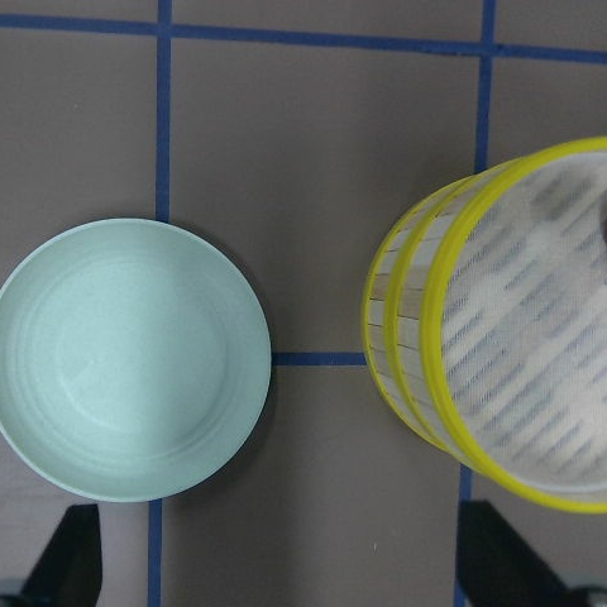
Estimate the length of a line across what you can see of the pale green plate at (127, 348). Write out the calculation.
True span ≈ 19.8 cm
Edges: (126, 219), (126, 500)
Span in pixels = 500 - 219 = 281 px
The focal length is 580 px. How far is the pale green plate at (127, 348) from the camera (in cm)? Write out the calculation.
Depth = focal length * true span / span in pixels = 580 * 19.8 / 281 = 40.9 cm
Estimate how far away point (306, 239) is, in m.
0.442
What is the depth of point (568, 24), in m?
0.451
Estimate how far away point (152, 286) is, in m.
0.430
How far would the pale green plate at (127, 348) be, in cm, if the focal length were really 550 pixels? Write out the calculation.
Depth = focal length * true span / span in pixels = 550 * 19.8 / 281 = 38.8 cm
